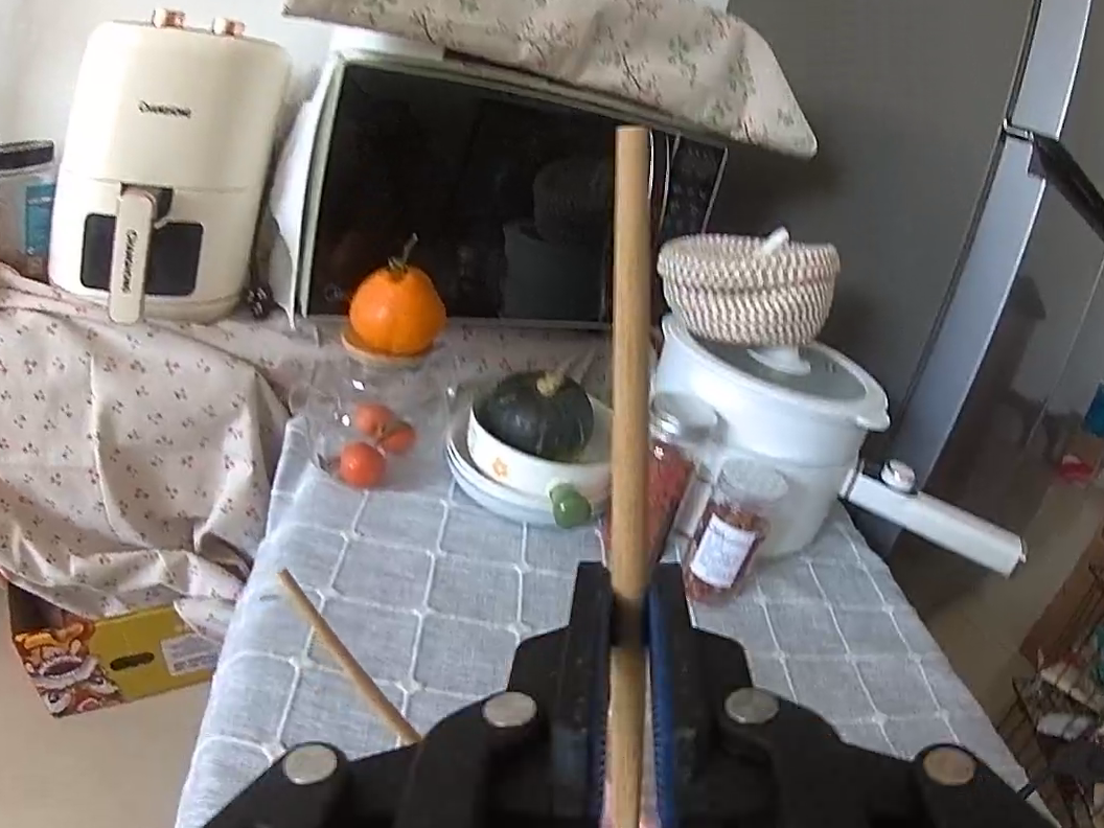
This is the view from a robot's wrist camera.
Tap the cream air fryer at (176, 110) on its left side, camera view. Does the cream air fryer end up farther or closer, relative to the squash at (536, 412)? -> closer
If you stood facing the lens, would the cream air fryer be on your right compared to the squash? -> yes
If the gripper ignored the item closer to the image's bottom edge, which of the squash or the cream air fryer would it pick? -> the cream air fryer
